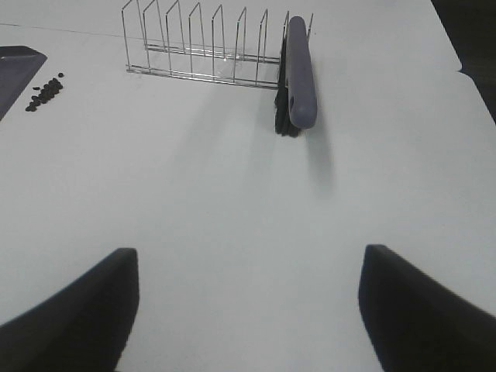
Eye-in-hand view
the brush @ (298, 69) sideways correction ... right by 6.6 centimeters
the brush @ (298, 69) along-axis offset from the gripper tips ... 36.3 centimeters
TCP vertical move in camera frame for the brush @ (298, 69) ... up
